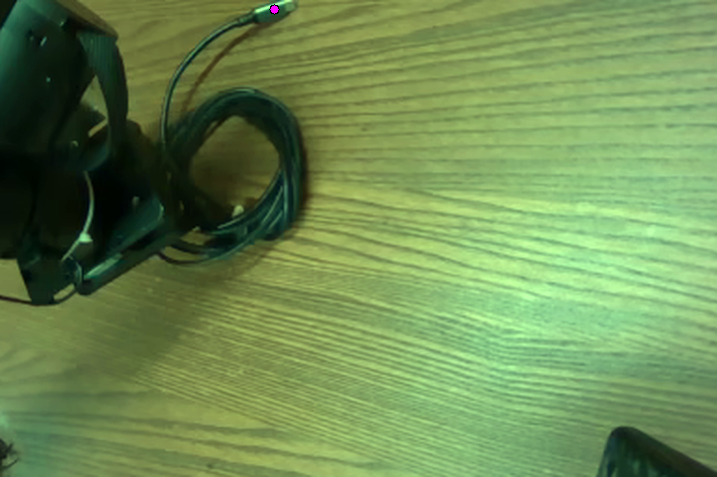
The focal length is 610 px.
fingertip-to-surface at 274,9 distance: 15.1 inches
